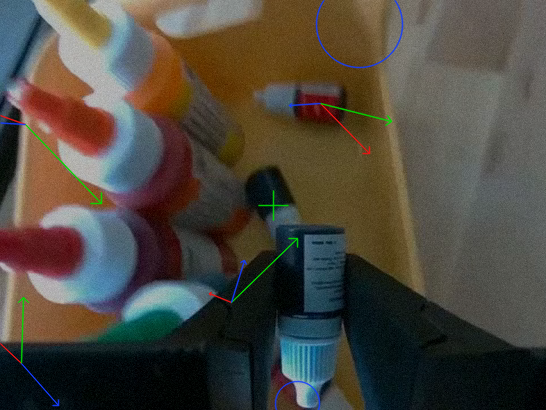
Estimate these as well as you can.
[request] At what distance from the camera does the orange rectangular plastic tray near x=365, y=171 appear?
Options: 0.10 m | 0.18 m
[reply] 0.18 m
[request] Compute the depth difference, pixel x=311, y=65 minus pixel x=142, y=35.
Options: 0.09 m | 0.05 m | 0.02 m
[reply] 0.05 m
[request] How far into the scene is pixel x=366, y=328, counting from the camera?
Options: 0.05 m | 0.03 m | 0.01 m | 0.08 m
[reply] 0.08 m
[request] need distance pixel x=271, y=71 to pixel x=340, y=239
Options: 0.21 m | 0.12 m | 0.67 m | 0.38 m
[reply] 0.12 m
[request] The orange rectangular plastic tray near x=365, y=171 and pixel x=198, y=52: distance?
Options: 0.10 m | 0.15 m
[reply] 0.10 m
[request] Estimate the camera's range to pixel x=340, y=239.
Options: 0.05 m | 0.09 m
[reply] 0.09 m
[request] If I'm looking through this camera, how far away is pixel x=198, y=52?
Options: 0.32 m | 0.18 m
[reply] 0.18 m
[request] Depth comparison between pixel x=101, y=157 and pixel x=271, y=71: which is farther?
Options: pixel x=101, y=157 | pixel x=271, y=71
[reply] pixel x=271, y=71
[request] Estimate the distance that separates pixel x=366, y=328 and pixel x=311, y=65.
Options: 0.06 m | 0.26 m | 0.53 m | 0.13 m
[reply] 0.13 m
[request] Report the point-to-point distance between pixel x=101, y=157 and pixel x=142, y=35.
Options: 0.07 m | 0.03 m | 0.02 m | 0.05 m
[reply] 0.05 m
